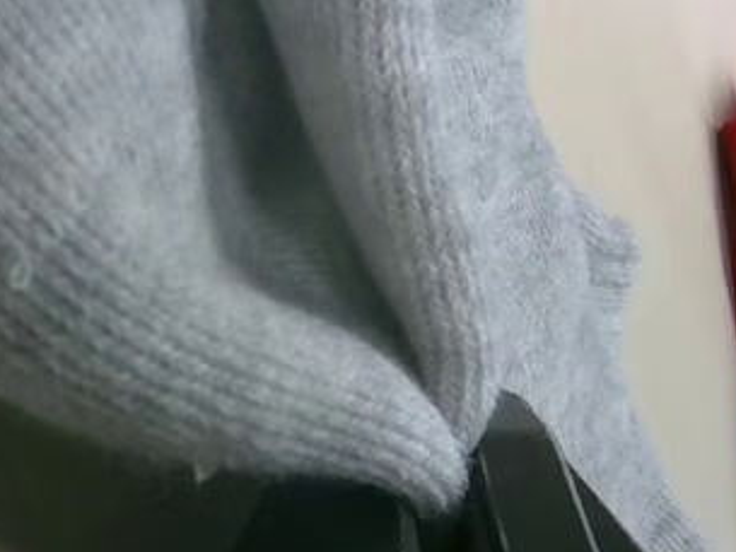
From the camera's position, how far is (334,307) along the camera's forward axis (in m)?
0.07

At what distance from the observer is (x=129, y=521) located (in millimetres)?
77

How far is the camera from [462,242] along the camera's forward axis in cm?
7.5

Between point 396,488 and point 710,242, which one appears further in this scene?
point 710,242

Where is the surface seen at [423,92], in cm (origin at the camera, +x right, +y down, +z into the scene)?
(0.4, -1.4, 7.4)

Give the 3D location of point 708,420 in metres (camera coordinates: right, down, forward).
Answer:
(0.098, 0.042, 0.279)

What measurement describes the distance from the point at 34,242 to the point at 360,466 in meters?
0.03

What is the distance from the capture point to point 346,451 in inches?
2.56

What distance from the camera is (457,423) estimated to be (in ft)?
0.24

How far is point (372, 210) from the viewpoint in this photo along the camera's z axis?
0.242 ft

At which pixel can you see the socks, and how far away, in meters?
[3, 109], 0.055 meters

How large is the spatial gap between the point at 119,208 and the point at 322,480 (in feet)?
0.08

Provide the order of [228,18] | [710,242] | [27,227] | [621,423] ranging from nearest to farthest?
[27,227] → [228,18] → [621,423] → [710,242]

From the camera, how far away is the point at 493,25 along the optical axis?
122 mm

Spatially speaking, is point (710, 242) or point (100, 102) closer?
point (100, 102)

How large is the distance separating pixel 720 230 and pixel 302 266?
0.27m

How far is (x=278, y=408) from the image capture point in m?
0.06
